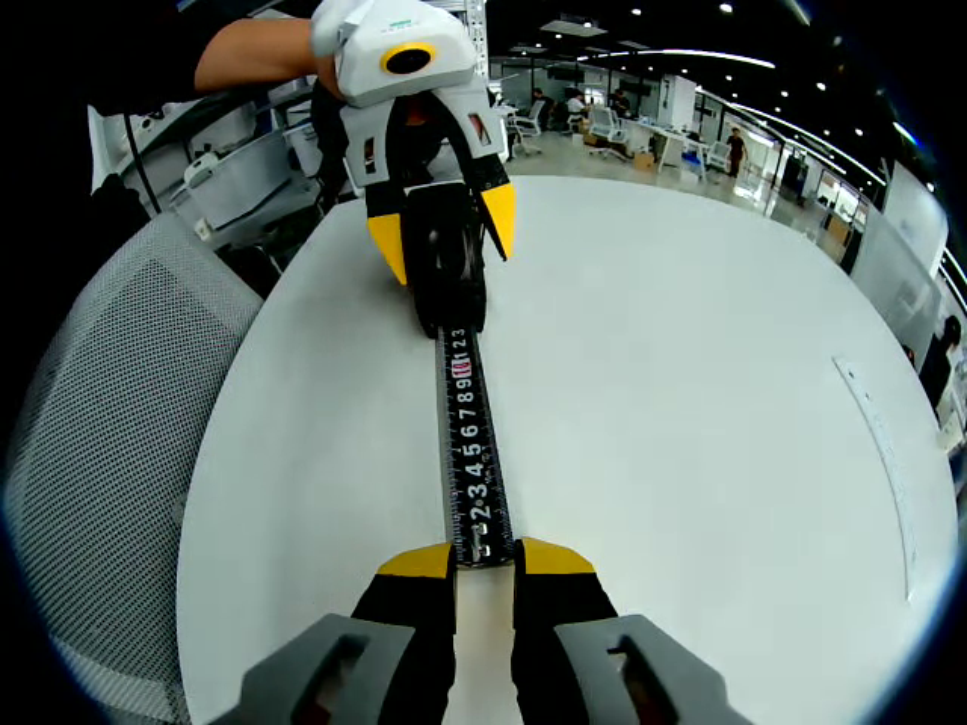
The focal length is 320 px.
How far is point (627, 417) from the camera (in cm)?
15.4
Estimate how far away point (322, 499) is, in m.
0.14
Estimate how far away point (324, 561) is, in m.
0.12
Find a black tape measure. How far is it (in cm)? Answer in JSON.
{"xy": [481, 535], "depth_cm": 11.0}
